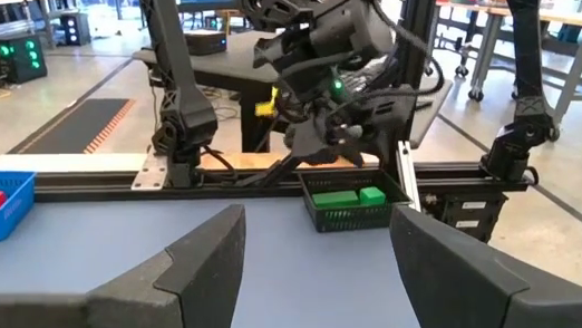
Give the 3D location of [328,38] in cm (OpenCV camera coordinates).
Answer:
(3.7, -12.4, 35.7)

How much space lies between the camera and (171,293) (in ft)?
0.19

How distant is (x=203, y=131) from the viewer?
573 mm

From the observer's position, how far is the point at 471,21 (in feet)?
12.94

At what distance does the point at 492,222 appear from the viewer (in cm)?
68.6

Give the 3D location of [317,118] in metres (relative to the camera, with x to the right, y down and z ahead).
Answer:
(0.030, -0.052, 0.419)

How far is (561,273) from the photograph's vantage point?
1.60 meters

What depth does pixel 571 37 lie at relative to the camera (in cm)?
352.7

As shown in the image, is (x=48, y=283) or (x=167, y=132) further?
(x=167, y=132)

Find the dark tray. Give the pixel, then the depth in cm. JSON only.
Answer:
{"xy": [343, 210], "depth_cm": 52.9}

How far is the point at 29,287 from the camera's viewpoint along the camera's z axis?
1.364ft

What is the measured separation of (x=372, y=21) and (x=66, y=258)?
0.47m

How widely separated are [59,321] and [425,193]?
2.224 ft

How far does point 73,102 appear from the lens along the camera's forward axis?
3.41 meters

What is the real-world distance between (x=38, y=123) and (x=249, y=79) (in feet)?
9.52

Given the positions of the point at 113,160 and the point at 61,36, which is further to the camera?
the point at 61,36

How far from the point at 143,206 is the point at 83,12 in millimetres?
5685

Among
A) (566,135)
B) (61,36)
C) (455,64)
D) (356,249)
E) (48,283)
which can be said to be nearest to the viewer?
(48,283)
